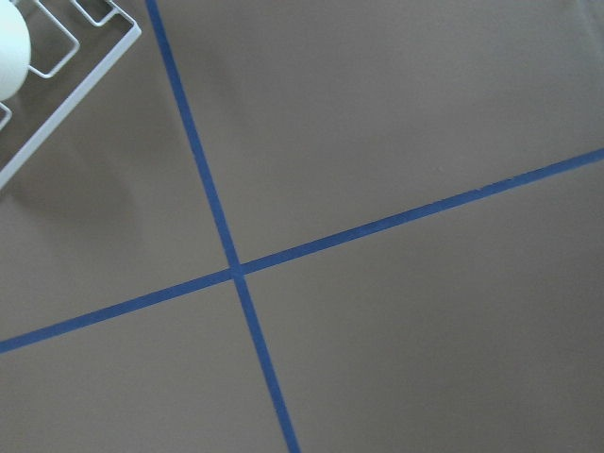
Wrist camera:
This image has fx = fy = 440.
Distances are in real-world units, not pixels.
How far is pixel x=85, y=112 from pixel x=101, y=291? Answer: 175 millimeters
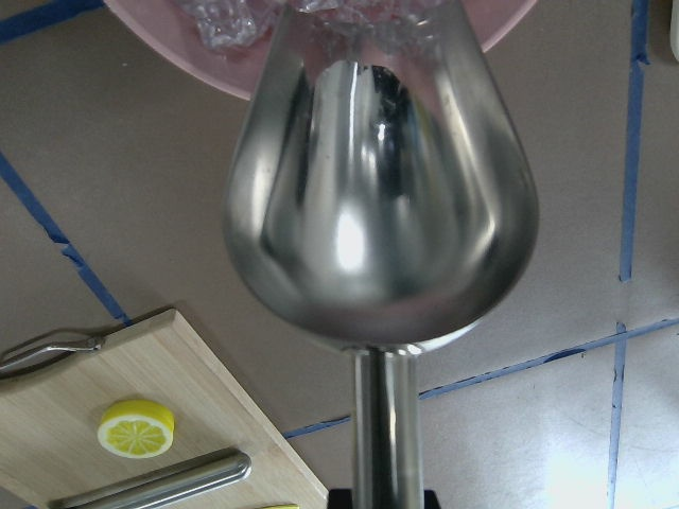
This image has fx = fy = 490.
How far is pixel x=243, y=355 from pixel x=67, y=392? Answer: 142 millimeters
